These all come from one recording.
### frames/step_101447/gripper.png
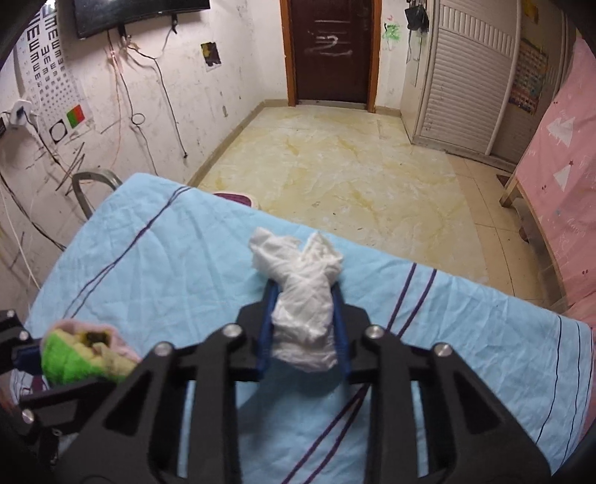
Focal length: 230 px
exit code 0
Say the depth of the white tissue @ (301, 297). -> approx. 3.7 inches
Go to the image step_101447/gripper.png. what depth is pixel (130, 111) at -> approx. 27.8 inches
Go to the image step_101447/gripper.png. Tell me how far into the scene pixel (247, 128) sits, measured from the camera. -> approx. 73.9 inches
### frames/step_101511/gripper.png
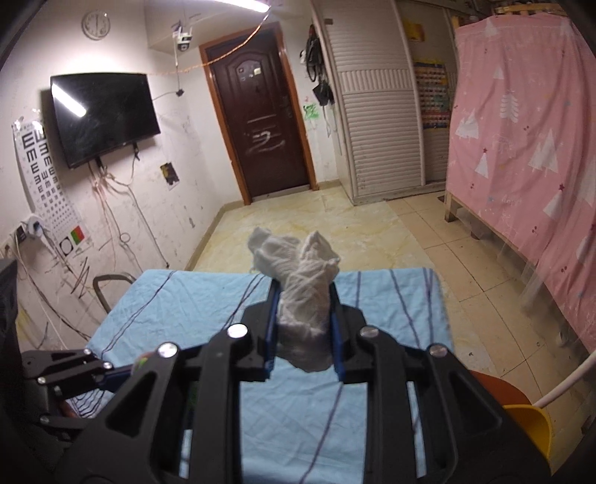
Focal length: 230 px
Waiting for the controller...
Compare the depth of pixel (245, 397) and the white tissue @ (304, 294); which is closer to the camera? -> the white tissue @ (304, 294)
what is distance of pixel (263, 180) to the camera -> approx. 104.1 inches
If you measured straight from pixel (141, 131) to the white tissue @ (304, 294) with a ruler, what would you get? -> approx. 68.5 inches
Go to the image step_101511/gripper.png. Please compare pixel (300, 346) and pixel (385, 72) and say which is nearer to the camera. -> pixel (300, 346)
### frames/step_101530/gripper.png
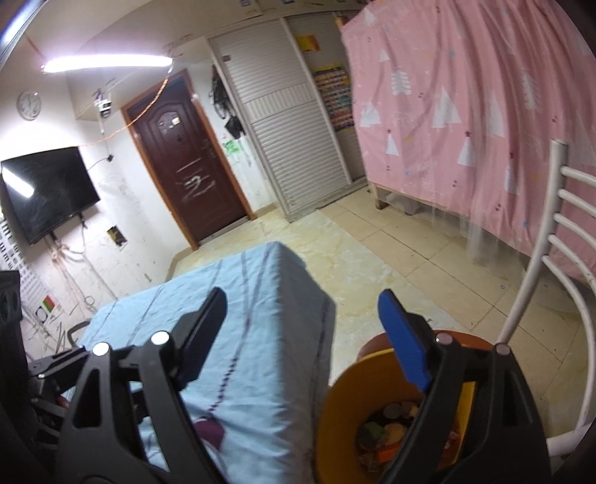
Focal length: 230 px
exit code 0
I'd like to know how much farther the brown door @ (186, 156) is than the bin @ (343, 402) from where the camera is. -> approx. 82.1 inches
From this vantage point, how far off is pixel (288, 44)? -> approx. 62.8 inches
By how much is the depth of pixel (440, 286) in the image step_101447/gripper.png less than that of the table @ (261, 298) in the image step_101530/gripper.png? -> 5.8 inches
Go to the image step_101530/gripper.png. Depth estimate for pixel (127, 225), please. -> approx. 70.3 inches
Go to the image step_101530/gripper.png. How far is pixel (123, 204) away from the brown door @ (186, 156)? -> approx. 36.4 inches
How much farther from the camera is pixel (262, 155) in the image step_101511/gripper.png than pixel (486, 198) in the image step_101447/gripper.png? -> 50.4 inches
